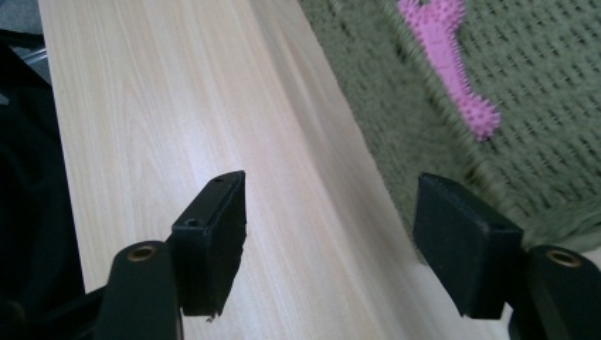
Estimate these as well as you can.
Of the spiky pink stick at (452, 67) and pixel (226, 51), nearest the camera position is the spiky pink stick at (452, 67).
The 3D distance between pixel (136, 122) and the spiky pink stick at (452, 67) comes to 10.0 inches.
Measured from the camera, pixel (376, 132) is 8.2 inches away.
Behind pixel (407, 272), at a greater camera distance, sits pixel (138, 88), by 2.7 inches.
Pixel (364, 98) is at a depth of 8.2 inches.
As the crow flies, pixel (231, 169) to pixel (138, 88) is 4.8 inches.
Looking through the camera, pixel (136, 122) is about 10.5 inches away.
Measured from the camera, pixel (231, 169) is 9.6 inches away.
